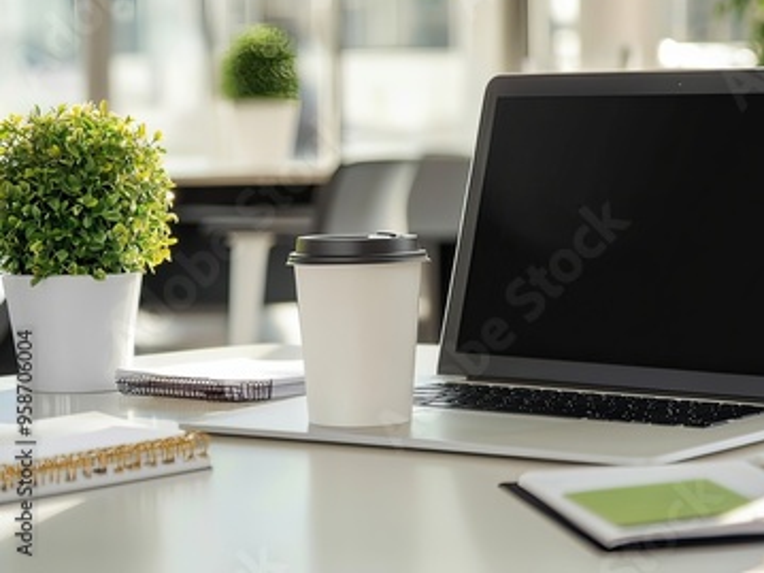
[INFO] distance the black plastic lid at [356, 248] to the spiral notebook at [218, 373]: 25.8 centimetres
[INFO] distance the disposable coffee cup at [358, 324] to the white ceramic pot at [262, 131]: 335.4 centimetres
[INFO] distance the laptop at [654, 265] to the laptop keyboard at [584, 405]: 14.2 centimetres
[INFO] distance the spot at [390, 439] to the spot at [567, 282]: 28.4 centimetres
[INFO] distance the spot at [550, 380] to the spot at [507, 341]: 4.9 centimetres
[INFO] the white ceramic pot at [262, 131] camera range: 493.8 centimetres
